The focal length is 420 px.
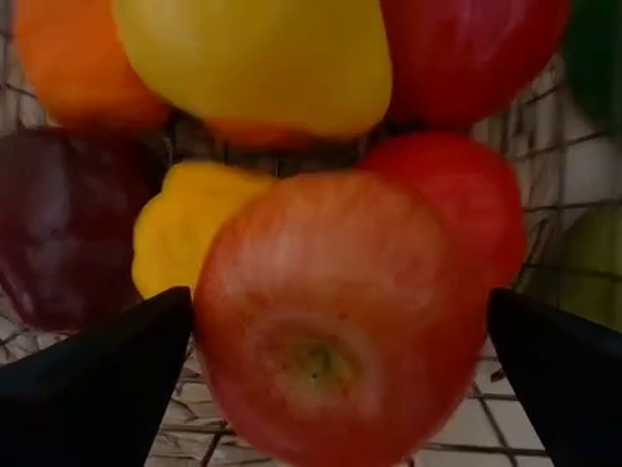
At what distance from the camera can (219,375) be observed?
0.099 meters

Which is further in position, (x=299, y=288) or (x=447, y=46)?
(x=447, y=46)

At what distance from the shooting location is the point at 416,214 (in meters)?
0.097

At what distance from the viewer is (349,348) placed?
8.9 centimetres

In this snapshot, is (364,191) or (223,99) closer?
(364,191)

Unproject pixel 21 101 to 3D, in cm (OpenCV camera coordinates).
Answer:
(-16.6, -7.5, 23.8)

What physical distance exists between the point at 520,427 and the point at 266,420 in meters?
0.177

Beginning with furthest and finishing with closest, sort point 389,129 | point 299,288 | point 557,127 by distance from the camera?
1. point 557,127
2. point 389,129
3. point 299,288

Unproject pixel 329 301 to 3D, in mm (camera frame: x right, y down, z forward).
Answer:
(4, 14, 87)

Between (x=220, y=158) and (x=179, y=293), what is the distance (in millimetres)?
137

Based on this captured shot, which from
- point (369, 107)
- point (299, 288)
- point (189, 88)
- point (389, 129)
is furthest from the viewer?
point (389, 129)

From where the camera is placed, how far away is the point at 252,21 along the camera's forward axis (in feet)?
0.347

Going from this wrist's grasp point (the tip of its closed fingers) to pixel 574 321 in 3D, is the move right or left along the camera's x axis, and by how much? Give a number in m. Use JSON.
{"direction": "right", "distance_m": 0.044}

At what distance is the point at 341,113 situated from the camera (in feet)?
0.460

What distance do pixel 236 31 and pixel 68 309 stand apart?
0.125 meters

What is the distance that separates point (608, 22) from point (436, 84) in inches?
3.99

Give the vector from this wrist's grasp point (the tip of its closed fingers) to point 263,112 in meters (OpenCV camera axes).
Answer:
(-0.025, -0.058, 0.022)

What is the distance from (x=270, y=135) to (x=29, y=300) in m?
0.112

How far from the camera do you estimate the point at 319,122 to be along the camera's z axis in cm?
14.1

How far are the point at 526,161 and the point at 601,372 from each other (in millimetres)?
163

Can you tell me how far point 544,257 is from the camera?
19.9 centimetres

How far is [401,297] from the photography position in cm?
8.7

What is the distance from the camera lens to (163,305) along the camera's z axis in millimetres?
91

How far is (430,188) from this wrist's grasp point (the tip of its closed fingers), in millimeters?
62

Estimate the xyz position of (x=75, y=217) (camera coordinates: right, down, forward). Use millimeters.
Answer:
(-89, -6, 158)

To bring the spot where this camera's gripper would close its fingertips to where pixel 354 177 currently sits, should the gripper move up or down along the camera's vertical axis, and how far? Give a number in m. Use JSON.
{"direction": "up", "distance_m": 0.034}

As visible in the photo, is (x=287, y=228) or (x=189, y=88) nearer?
(x=287, y=228)
